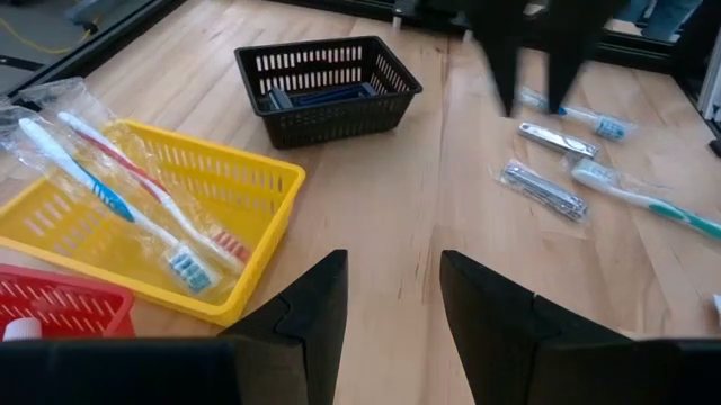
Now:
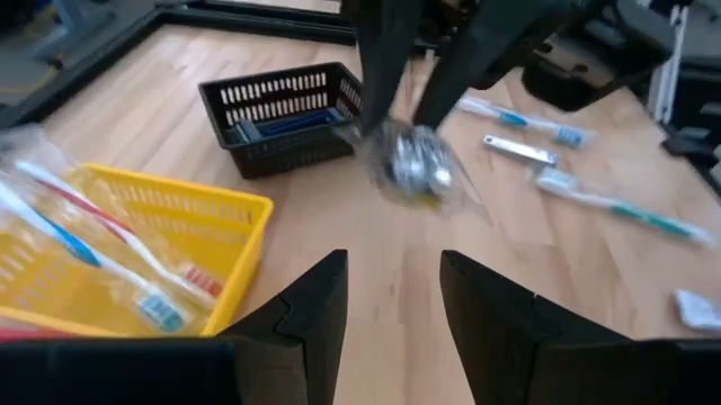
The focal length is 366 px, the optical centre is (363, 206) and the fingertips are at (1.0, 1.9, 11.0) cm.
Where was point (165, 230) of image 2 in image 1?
[196, 191]
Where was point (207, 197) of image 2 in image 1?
[240, 162]
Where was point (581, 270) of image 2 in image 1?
[613, 265]
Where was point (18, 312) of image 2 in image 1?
[57, 256]
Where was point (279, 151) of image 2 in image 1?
[312, 122]
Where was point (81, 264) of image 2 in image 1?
[115, 218]
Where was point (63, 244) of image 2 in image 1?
[99, 196]
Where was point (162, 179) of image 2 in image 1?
[196, 140]
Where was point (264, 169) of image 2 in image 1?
[296, 139]
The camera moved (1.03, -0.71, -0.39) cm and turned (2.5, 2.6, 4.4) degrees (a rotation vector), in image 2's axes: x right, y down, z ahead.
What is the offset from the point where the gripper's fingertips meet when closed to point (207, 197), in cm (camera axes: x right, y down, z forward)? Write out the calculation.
In image 1: (240, 162)
Lens distortion: small
With the camera's turn undone = (240, 162) rotated by (-2.5, -2.6, -4.4) degrees = (219, 188)
Disparity in x = 219 - 207 = 12 px
Pixels from centre = 219 - 363 = -144 px
Depth = (focal length * move right - pixels from centre * move ahead) / disparity = (366 * 1.03 - (-144) * (-0.39)) / 12 = (376.98 - 56.16) / 12 = 320.82 / 12 = 26.7 cm
Right of the camera = (x - centre x) * depth / focal length = (207 - 363) * 26.7 / 366 = -11.4 cm
Down from the camera = (y - centre y) * depth / focal length = (197 - 206) * 26.7 / 366 = -0.7 cm
From the fingertips = (right, down, depth) - fingertips = (-11.4, -0.7, 26.7) - (1.0, 1.9, 11.0) = (-12.4, -2.6, 15.7) cm
Between the fingers? no
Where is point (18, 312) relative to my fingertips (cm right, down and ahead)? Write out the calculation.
In image 1: (57, 256)
Lens distortion: small
With the camera's turn undone = (57, 256) rotated by (-2.5, -2.6, -4.4) degrees = (31, 300)
Disparity in x = 31 - 18 = 13 px
Pixels from centre = 31 - 363 = -332 px
Depth = (focal length * move right - pixels from centre * move ahead) / disparity = (366 * 1.03 - (-332) * (-0.39)) / 13 = (376.98 - 129.48) / 13 = 247.5 / 13 = 19.0 cm
Right of the camera ~ -18.1 cm
Down from the camera ~ 5.6 cm
From the fingertips = (right, down, depth) - fingertips = (-18.1, 5.6, 19.0) - (1.0, 1.9, 11.0) = (-19.1, 3.7, 8.0) cm
Between the fingers? no
